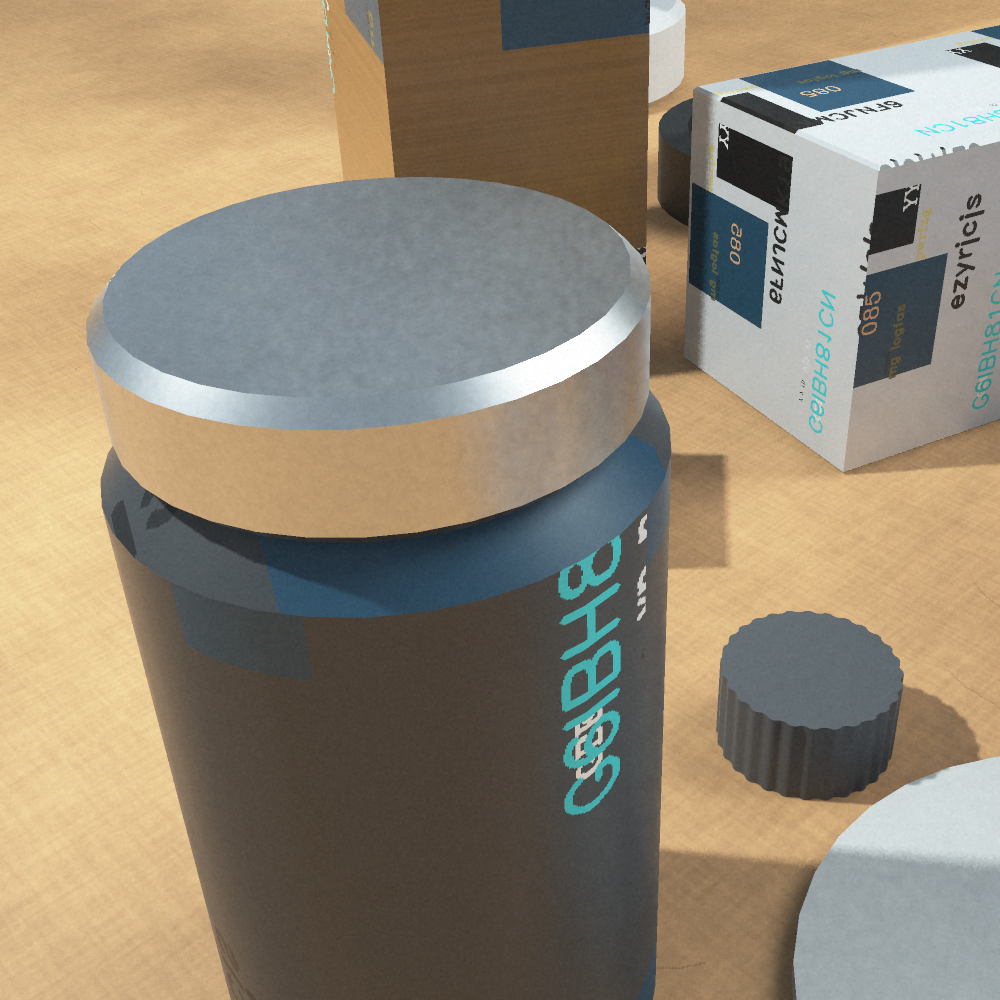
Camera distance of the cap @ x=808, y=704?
21.8 centimetres
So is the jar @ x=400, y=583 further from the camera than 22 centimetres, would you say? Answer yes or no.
no
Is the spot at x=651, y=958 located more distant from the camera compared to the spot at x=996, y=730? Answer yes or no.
no
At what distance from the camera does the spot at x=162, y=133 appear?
54.3 centimetres
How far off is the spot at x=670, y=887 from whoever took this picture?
20.9 centimetres
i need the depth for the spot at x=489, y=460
11.3 centimetres
